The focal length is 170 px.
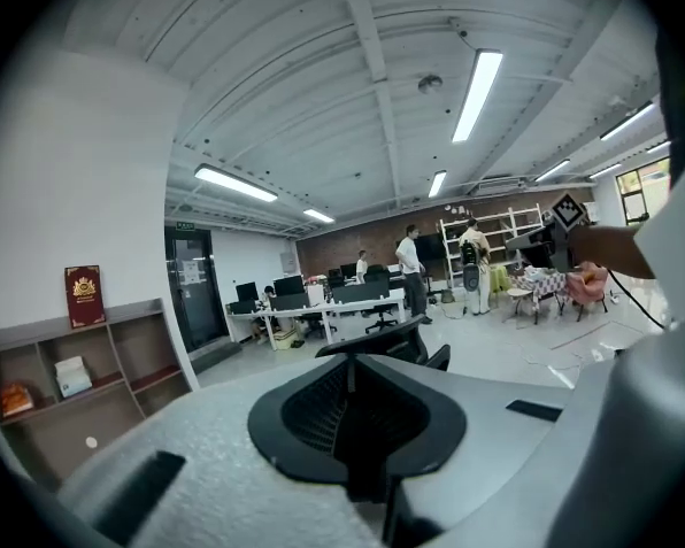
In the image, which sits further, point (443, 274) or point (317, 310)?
point (443, 274)

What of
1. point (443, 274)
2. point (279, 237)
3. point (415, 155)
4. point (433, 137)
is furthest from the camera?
point (279, 237)

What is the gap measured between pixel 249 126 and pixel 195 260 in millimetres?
2861

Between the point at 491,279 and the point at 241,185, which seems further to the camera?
the point at 491,279

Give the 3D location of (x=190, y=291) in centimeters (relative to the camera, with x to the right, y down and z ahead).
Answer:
(-295.3, 34.8, 277.0)

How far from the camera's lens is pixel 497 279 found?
249.9 cm

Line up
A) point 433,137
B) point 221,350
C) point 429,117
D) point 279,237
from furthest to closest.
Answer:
point 279,237
point 221,350
point 433,137
point 429,117

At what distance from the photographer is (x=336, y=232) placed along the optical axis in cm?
524.9

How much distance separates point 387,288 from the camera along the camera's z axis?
2.27m

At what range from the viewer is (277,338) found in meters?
3.07

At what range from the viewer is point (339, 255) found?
5.31m

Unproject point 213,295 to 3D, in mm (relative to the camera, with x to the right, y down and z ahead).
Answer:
(-2738, 472, 3214)

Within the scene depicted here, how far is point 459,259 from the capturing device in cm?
406.3

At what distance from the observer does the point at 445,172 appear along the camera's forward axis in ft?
7.86

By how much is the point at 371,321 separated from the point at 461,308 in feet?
6.31

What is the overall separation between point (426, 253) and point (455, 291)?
1274mm

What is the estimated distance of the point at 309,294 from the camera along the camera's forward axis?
2.66 m

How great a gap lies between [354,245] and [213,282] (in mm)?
3788

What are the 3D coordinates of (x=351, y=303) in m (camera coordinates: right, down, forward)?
(0.120, 0.421, 2.415)

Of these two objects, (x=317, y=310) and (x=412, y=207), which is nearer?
(x=317, y=310)

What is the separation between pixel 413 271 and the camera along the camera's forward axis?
10.059ft

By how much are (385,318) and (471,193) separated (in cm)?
427.5

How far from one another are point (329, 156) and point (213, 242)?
3.00 metres
